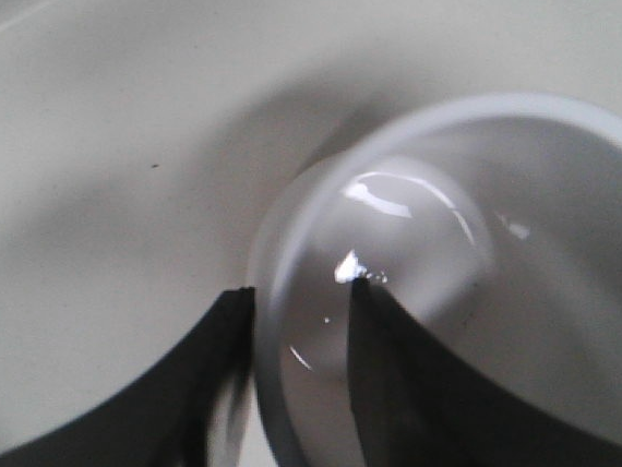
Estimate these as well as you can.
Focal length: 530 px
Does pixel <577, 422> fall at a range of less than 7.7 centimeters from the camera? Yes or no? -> No.
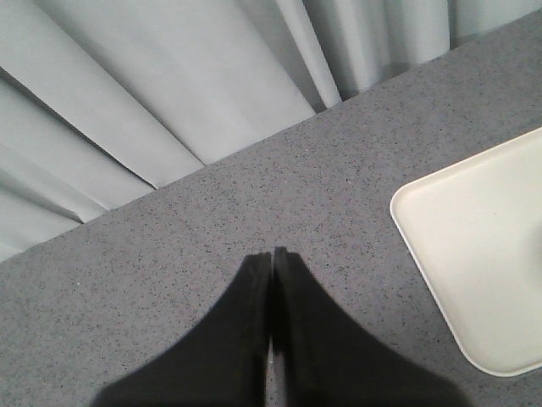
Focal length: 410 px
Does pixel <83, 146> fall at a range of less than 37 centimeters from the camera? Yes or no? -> No.
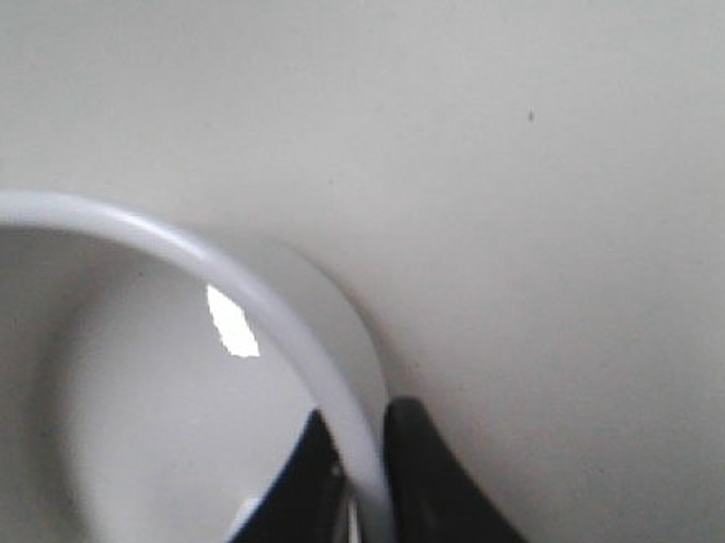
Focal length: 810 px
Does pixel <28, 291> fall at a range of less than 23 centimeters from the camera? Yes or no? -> Yes.
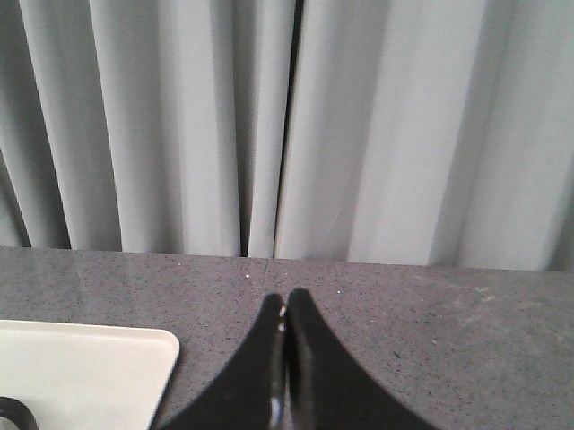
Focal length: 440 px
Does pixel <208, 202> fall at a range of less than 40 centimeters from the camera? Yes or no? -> No.
